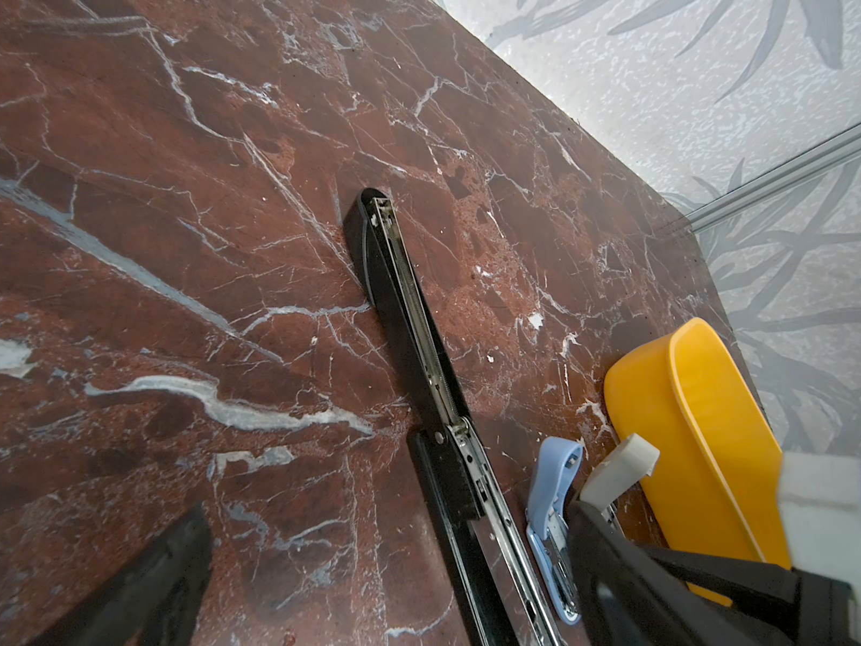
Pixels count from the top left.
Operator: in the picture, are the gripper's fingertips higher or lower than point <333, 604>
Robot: higher
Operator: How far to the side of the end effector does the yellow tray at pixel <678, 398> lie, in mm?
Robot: right: 219 millimetres
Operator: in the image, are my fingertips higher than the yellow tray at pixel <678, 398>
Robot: no
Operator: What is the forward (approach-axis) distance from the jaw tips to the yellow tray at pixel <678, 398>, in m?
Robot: 0.153 metres
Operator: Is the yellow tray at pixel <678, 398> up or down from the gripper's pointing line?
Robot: down
